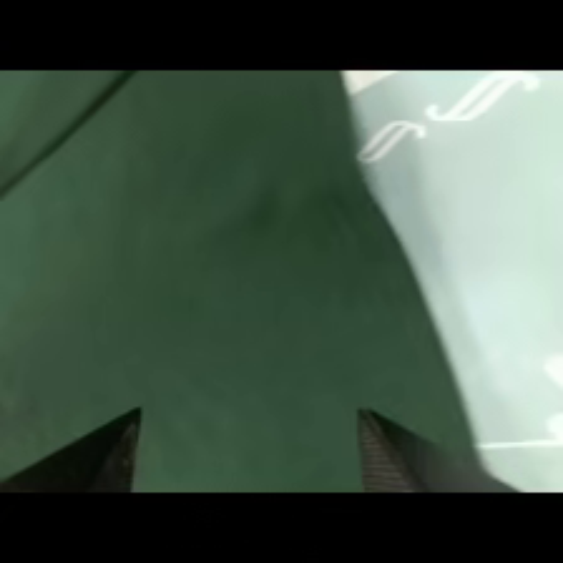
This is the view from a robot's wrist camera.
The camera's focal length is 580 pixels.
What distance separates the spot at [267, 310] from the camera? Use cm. approx. 24.3 centimetres
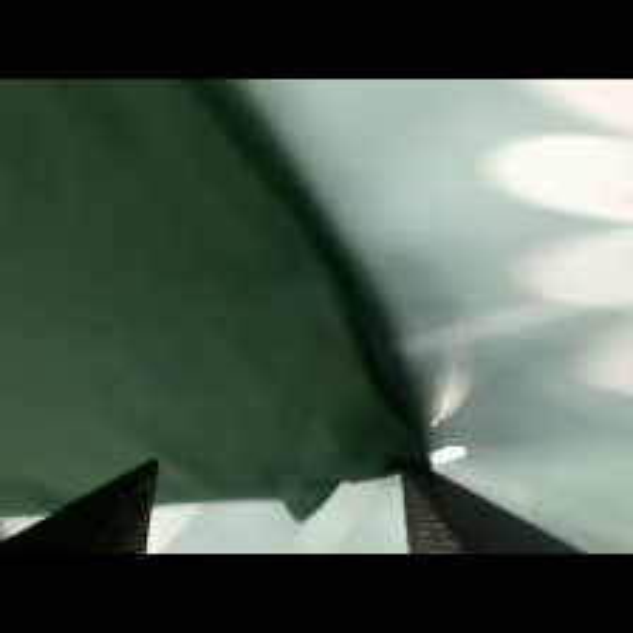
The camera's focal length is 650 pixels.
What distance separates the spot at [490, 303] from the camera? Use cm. approx. 14.7 centimetres
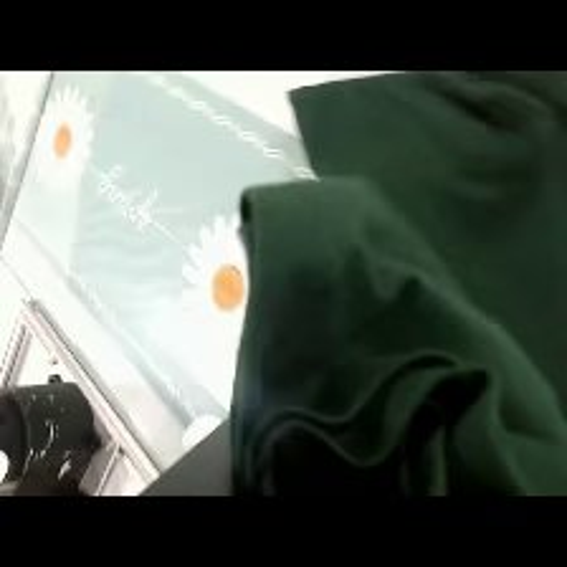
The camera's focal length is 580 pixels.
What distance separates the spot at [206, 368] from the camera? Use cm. approx. 52.4 centimetres
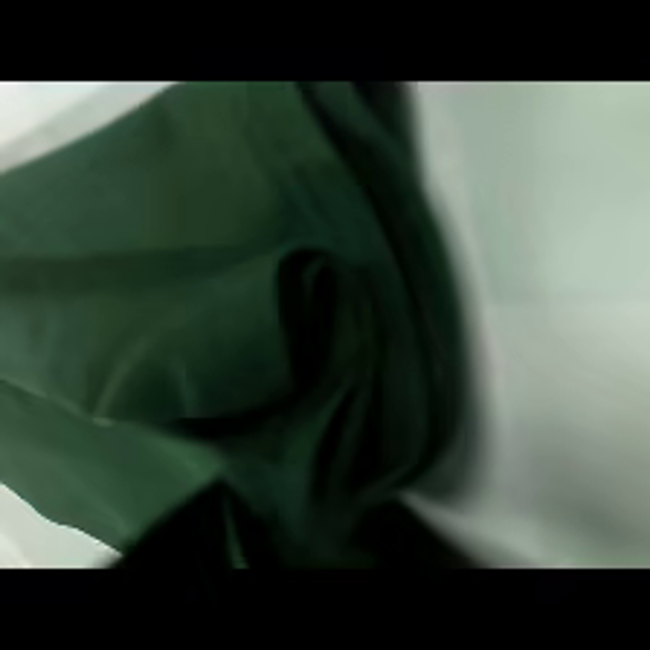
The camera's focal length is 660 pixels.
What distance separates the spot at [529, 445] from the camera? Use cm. approx. 15.0 centimetres
